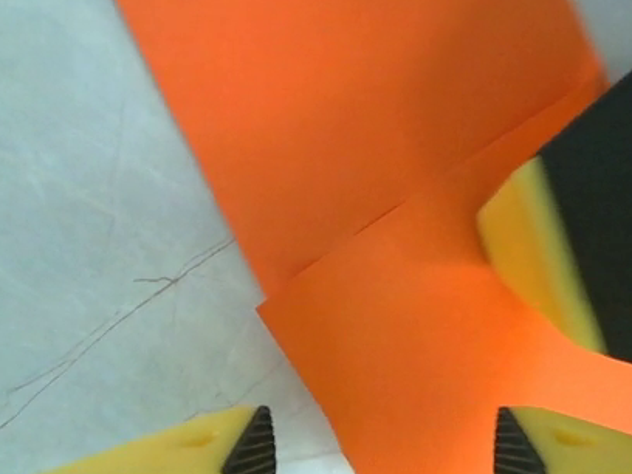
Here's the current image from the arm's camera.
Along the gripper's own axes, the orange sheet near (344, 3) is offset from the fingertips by one centimetre left, five centimetres up and seven centimetres forward.
